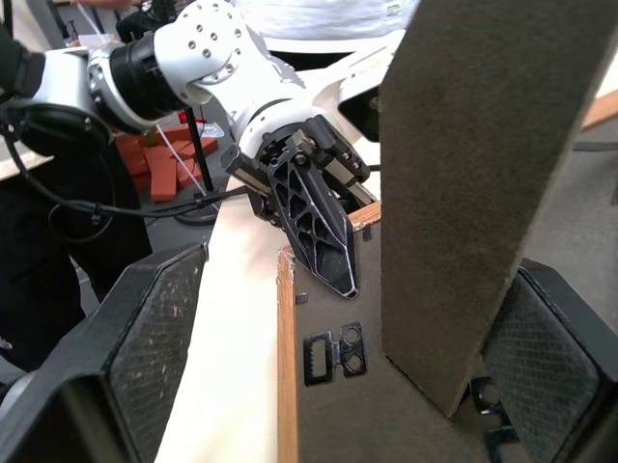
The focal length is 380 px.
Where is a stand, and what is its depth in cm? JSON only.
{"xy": [472, 193], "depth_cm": 6.5}
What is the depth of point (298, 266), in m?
0.17
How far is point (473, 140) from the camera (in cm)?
6.1
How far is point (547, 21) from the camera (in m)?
0.05
